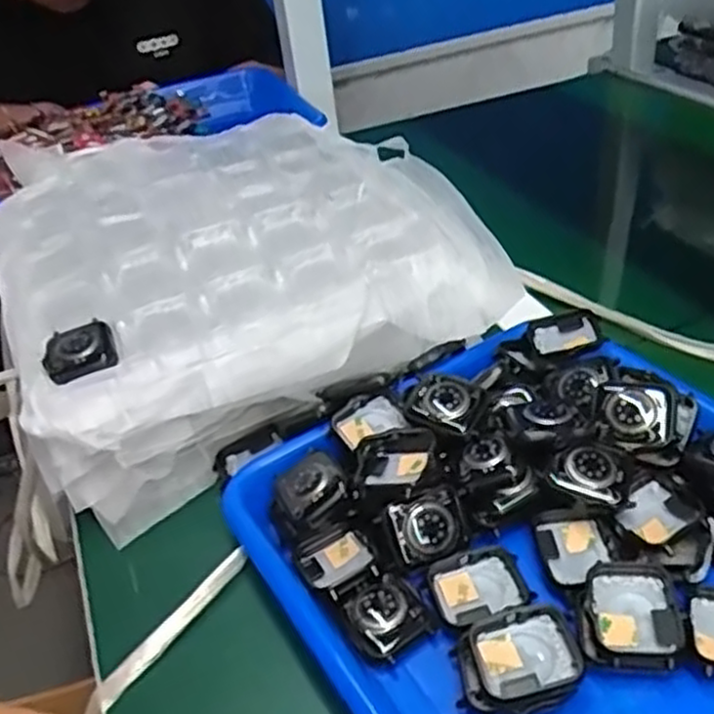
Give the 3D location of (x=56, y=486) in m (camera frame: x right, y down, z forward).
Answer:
(-0.162, 0.070, 0.414)

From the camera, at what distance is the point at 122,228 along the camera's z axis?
0.533 metres

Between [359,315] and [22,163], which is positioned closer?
[359,315]

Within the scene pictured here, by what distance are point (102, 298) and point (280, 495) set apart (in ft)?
0.590

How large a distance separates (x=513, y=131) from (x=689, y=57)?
22.1 cm

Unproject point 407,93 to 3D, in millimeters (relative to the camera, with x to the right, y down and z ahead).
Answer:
(107, -554, 1564)

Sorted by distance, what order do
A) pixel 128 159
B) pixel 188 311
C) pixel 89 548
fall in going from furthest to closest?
pixel 128 159 > pixel 188 311 > pixel 89 548

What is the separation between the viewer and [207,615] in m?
0.375

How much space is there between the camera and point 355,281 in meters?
0.447

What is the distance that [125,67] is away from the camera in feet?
3.690

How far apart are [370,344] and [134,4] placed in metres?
0.717

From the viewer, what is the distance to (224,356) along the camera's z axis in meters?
0.417

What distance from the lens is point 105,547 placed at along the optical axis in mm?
417

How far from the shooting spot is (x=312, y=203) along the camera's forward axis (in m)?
0.531

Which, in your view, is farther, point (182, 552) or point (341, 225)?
point (341, 225)

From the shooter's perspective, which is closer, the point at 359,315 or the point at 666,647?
the point at 666,647

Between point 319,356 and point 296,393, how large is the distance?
0.086ft

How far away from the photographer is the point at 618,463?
14.93 inches

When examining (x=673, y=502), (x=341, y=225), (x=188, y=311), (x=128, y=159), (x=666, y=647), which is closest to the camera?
(x=666, y=647)

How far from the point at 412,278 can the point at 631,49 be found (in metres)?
0.617

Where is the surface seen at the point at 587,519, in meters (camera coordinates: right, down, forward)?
(0.116, 0.082, 0.375)

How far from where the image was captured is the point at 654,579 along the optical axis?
33.3 centimetres

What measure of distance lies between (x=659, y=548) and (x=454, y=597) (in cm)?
9.9
